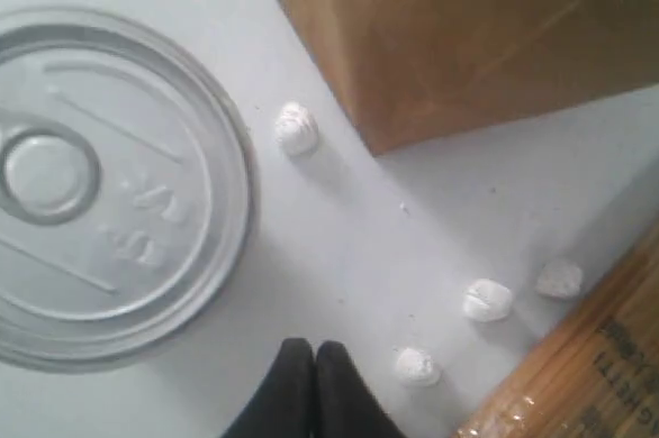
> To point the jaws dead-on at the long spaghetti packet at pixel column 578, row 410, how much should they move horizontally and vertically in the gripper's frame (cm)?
10.9 cm to the right, 7.3 cm down.
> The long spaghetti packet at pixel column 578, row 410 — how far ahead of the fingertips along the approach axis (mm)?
94 mm.
